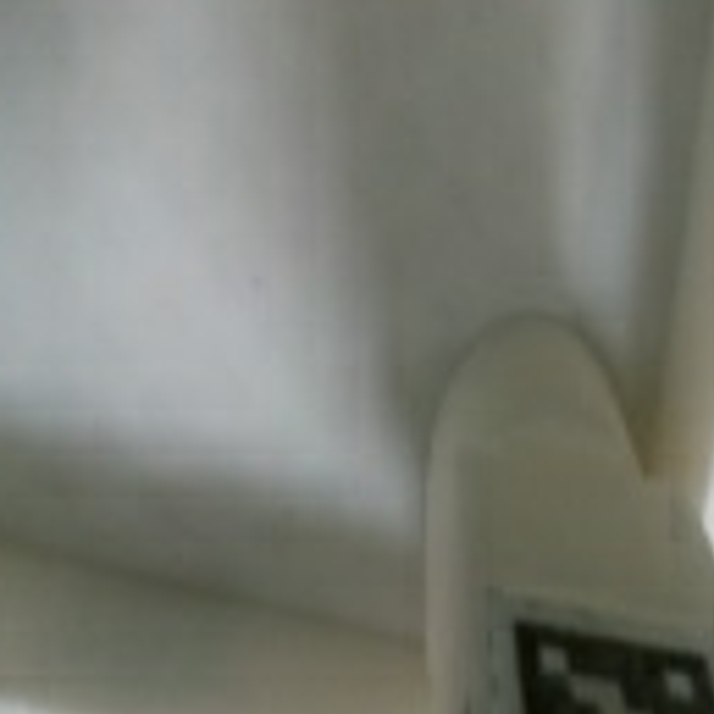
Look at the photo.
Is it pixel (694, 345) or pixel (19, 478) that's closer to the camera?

It's pixel (694, 345).

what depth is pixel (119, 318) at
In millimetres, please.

Approximately 138 millimetres.

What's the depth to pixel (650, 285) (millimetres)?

About 131 millimetres.

